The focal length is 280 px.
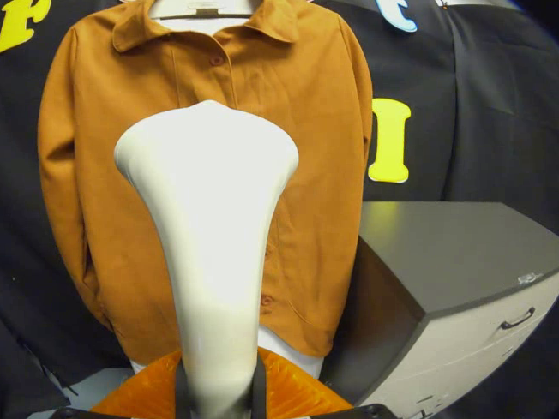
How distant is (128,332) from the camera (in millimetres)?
321

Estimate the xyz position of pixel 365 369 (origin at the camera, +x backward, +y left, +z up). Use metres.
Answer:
(-0.302, -0.127, -0.234)

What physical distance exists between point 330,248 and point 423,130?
765 millimetres

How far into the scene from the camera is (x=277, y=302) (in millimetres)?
357

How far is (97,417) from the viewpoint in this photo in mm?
48

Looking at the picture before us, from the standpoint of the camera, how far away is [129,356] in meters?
0.34

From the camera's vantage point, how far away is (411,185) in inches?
36.04

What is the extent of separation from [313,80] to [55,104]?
1.009ft

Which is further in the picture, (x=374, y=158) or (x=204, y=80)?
(x=374, y=158)

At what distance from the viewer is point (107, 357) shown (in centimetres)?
90.4

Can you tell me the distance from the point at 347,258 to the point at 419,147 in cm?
72.5

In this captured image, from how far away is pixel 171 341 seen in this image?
13.30 inches

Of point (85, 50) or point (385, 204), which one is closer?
point (85, 50)

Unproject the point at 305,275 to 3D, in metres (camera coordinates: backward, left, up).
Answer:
(-0.358, -0.036, -0.098)

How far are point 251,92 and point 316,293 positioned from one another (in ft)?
0.99

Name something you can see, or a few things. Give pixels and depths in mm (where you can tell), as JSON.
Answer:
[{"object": "white garment steamer", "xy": [210, 238], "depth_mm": 106}, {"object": "grey cabinet", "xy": [465, 290]}, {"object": "orange-brown button-up jacket", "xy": [109, 199], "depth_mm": 274}]

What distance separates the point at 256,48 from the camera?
27.4 centimetres

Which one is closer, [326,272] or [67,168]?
[67,168]
